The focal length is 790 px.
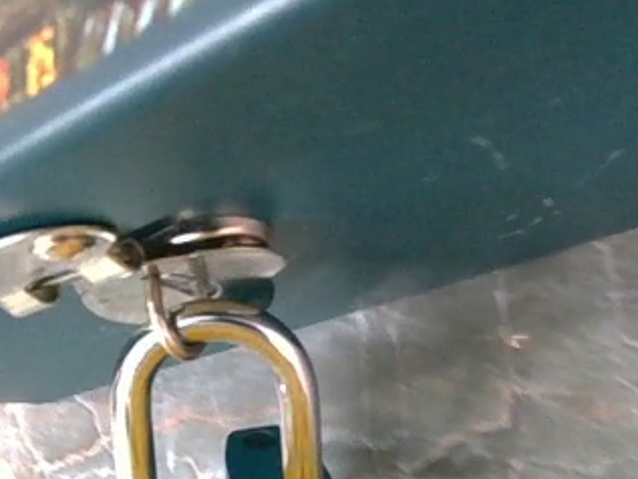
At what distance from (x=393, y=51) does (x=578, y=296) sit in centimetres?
6.2

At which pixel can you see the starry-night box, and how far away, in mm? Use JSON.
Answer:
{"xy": [471, 37], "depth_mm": 48}

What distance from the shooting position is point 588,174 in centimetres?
7.6

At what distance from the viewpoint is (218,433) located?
0.13 meters

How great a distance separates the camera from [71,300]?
0.284ft

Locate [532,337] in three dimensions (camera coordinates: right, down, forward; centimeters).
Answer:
(2.8, 1.3, 10.2)

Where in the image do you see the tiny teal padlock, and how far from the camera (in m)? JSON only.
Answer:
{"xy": [264, 467], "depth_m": 0.091}

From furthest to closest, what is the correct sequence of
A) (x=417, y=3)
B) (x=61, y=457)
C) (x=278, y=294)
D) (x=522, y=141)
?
(x=61, y=457)
(x=278, y=294)
(x=522, y=141)
(x=417, y=3)

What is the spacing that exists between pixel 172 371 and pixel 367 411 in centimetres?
3.9

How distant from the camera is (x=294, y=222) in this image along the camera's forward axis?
0.07m

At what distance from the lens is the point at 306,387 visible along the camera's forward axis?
81 mm

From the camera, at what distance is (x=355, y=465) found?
11.3cm

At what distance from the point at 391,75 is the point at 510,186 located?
0.03m

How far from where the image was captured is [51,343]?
10.4 cm

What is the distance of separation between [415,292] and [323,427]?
25mm

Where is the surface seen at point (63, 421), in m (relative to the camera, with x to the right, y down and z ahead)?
(-0.048, 0.034, 0.148)

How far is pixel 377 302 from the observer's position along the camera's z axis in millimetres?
114

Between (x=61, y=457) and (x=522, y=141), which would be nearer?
(x=522, y=141)

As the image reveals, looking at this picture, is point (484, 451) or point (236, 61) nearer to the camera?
point (236, 61)
